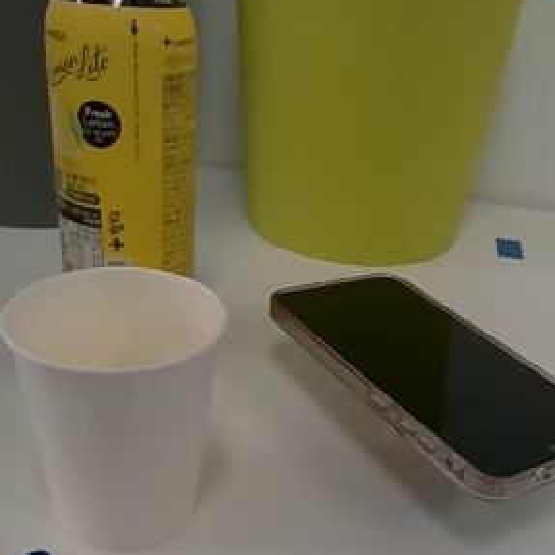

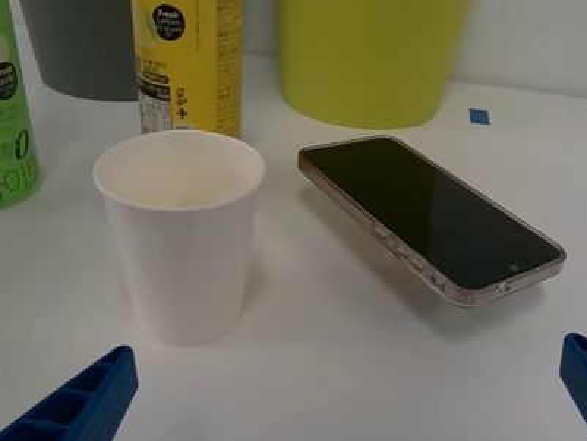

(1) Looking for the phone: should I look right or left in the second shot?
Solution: right
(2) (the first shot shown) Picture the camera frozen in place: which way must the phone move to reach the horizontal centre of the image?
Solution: left
